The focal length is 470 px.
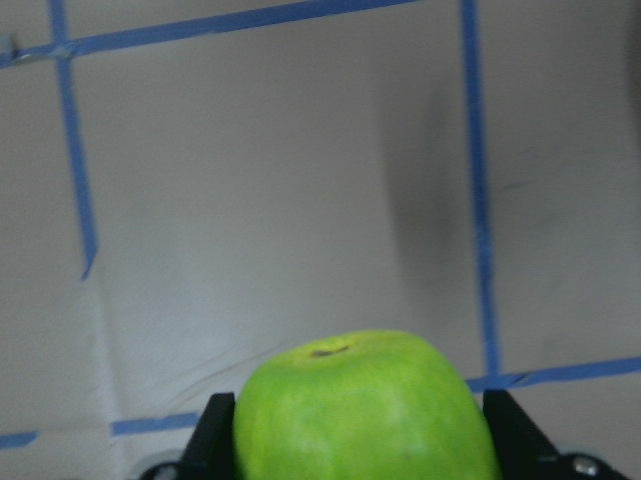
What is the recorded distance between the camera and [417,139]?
28.1cm

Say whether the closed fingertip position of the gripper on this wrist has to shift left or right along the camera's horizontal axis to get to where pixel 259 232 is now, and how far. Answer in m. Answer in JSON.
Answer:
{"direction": "left", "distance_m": 0.051}

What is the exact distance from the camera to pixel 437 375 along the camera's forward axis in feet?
0.539

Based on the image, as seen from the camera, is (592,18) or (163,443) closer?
(592,18)

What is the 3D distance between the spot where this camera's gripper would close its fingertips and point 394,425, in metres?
0.017

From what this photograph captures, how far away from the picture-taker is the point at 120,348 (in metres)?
0.301

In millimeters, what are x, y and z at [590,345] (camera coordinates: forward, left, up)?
(290, -167, -66)

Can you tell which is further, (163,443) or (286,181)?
(163,443)

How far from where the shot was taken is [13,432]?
0.310 metres

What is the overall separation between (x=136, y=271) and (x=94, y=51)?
0.450 ft

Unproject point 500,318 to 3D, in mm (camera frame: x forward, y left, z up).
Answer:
(290, -111, -49)

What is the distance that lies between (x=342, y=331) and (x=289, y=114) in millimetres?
139

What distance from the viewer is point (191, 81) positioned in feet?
0.925

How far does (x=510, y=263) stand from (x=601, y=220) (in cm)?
6.0

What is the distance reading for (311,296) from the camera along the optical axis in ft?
0.961

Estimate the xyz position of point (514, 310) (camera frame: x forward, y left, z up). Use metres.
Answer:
(0.289, -0.119, -0.044)

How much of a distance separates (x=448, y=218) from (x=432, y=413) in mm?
156

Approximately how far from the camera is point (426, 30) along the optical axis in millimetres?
274

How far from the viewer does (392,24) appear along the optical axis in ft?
0.900

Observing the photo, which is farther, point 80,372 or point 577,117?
point 80,372

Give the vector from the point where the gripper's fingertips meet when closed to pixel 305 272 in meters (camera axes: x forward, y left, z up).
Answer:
(0.132, 0.022, 0.037)

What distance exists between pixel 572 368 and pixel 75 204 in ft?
1.078

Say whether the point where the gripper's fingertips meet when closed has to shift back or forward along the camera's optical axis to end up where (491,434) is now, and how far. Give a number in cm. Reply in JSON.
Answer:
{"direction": "back", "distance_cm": 2.1}

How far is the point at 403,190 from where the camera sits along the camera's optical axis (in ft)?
0.932

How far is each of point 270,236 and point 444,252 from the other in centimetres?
10.8
